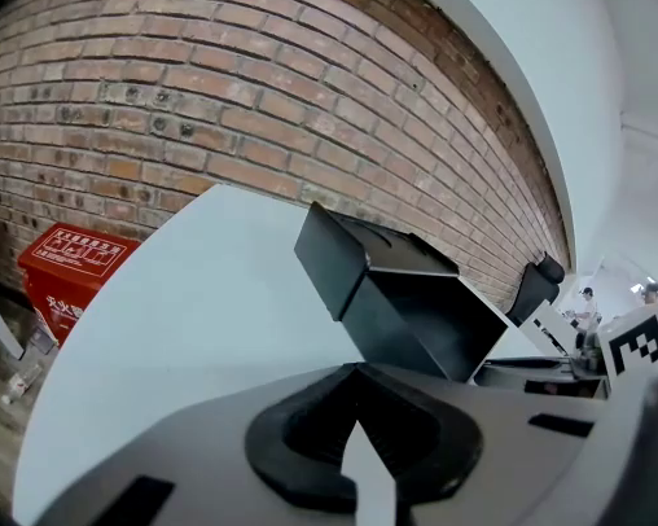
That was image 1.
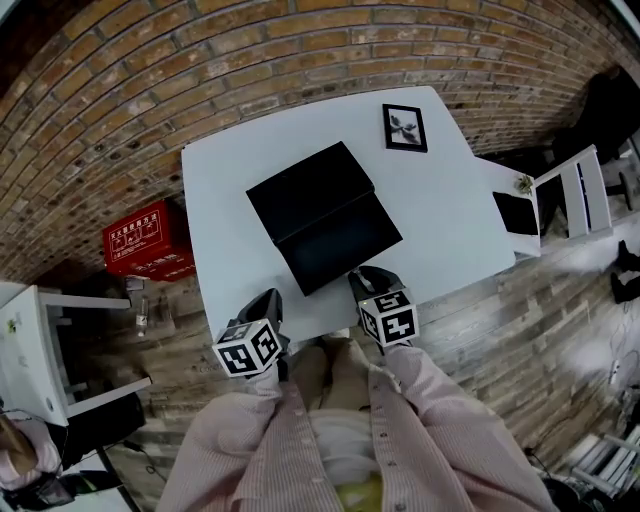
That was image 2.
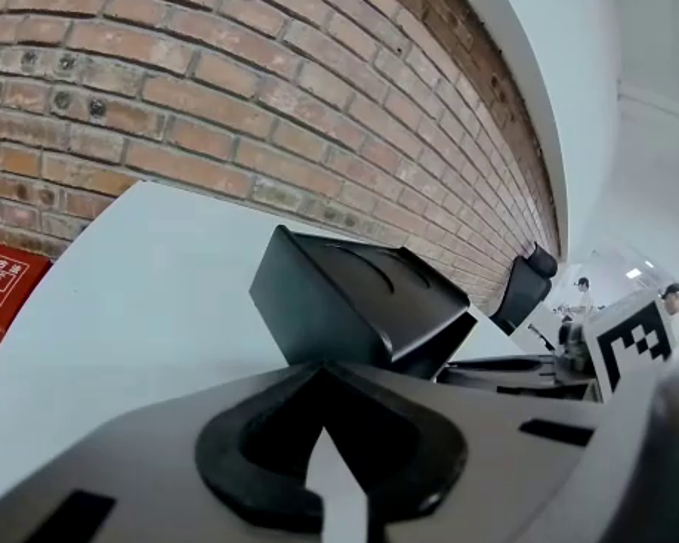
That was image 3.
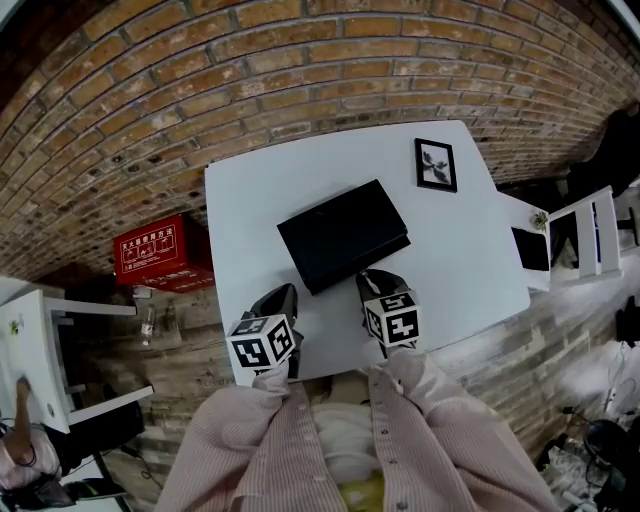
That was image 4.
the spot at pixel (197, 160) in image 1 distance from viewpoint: 39.3 centimetres.
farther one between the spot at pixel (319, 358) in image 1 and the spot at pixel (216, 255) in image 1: The spot at pixel (216, 255) in image 1.
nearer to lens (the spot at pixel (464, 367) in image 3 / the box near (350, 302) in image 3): The box near (350, 302) in image 3.
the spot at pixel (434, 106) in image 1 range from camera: 42.2 centimetres.
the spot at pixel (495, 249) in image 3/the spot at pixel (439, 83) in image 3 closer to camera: The spot at pixel (439, 83) in image 3.
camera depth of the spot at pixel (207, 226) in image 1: 25.8 centimetres.
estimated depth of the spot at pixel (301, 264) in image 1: 26.7 centimetres.
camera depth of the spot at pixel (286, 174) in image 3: 40.2 centimetres.
